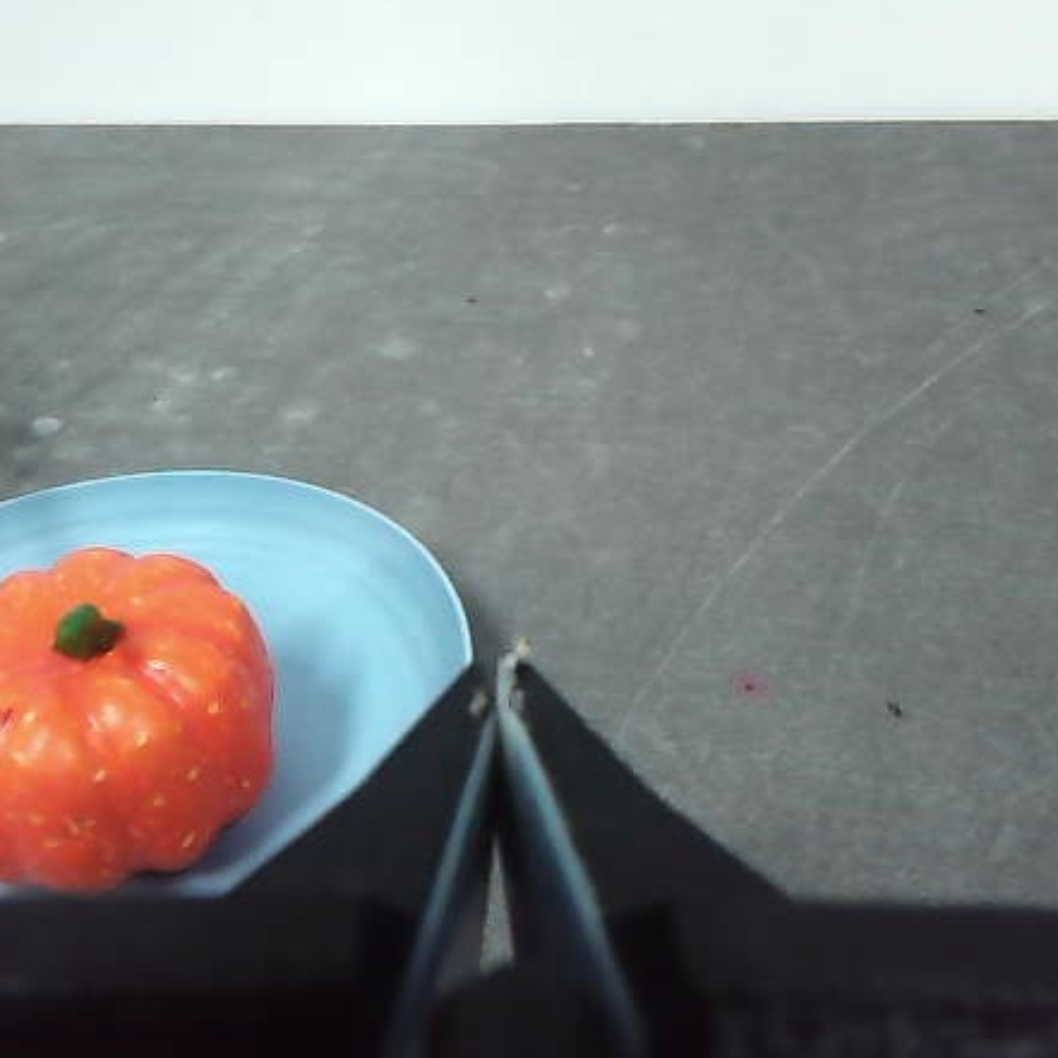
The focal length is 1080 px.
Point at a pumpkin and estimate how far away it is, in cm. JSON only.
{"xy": [85, 716], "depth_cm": 22.0}
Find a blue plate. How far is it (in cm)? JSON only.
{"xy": [325, 569], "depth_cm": 33.0}
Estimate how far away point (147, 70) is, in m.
0.780
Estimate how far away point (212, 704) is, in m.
0.232
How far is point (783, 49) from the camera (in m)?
0.692
